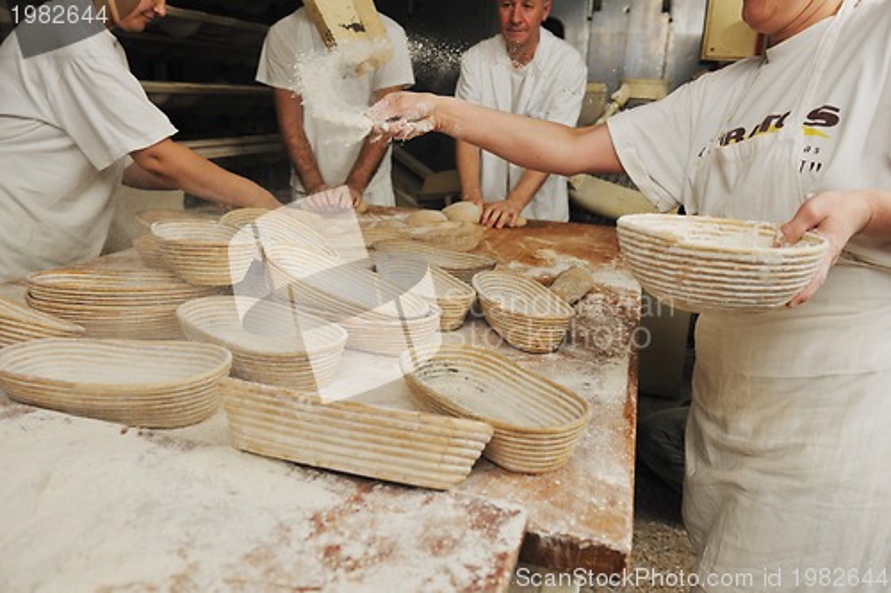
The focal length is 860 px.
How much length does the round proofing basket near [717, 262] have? 9.5 inches
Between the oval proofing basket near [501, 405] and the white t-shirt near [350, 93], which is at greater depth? The white t-shirt
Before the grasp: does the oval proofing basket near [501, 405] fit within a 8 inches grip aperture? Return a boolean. True
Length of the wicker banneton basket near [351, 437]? 11.5 inches
